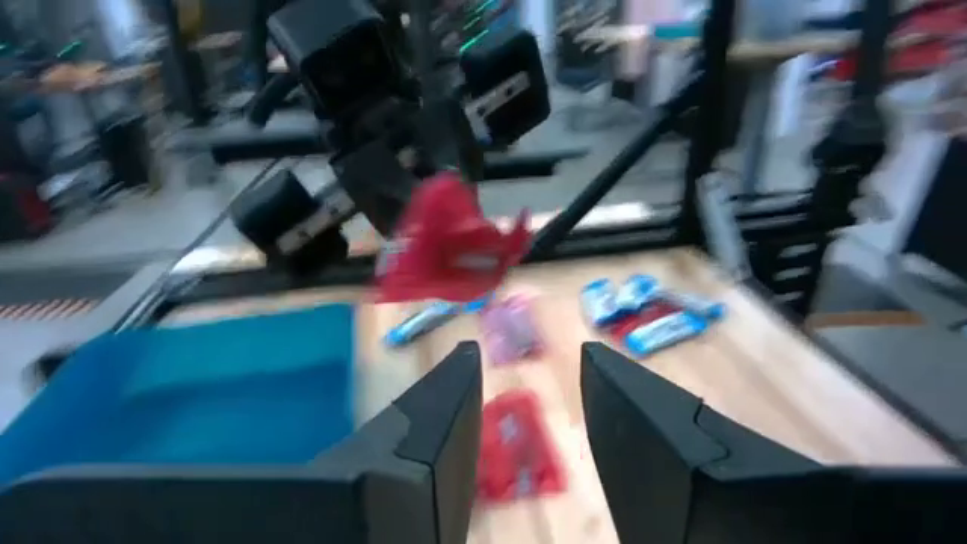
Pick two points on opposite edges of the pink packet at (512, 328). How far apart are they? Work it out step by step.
Physical size ≈ 6.4 cm
Edges: (482, 338), (535, 322)
Apparent size = √((535 - 482)² + (338 - 322)²) = 55 px
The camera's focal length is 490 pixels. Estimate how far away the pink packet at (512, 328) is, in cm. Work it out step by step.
Depth = focal length · physical size / apparent size = 490 · 6.4 / 55 = 57.0 cm
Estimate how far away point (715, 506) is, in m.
0.055
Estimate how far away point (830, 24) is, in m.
1.872
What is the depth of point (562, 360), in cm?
50.2
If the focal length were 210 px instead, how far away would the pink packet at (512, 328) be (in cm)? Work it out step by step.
Depth = focal length · physical size / apparent size = 210 · 6.4 / 55 = 24.4 cm
